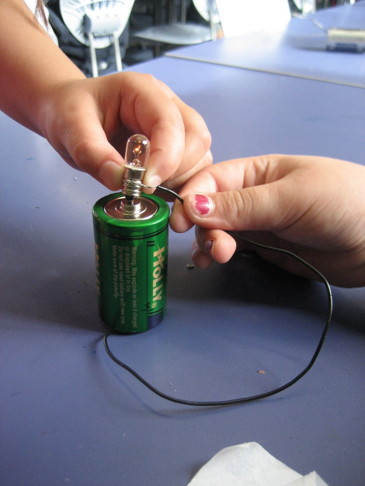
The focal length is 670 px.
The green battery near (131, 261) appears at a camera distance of 29.0 cm.
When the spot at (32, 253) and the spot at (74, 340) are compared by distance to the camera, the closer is the spot at (74, 340).
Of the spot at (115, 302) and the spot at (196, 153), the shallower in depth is the spot at (115, 302).
